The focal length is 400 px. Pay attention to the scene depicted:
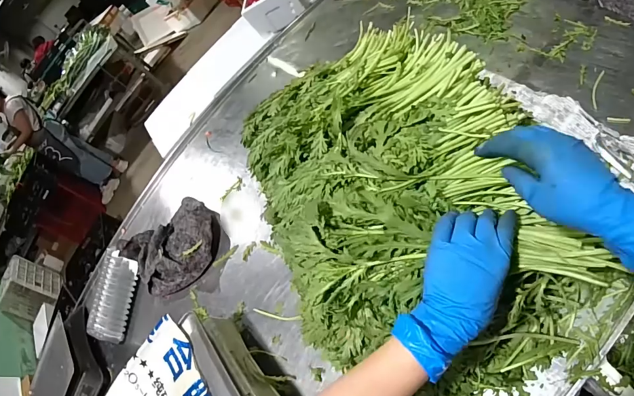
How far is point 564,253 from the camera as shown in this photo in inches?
13.16

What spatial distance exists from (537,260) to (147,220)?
97.1cm

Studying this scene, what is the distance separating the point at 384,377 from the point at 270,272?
1.483 feet

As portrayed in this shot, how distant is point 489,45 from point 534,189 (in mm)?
571

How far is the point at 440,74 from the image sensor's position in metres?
0.459

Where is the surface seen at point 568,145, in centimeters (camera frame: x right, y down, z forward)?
(18.5, -4.8, 26.0)

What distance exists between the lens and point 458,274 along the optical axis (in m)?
0.328

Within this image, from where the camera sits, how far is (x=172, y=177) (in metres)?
1.105

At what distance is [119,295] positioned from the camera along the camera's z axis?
2.944 ft

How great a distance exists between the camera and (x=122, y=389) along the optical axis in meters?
0.642

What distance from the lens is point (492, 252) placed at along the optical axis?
1.076 ft

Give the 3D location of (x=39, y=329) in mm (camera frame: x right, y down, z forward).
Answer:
(-2493, 939, 2767)

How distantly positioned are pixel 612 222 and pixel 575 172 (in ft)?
0.150

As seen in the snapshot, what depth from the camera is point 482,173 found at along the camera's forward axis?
0.419 m

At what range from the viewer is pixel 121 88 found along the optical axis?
10.276 feet

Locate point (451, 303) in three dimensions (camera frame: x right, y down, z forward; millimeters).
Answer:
(116, 90, 325)
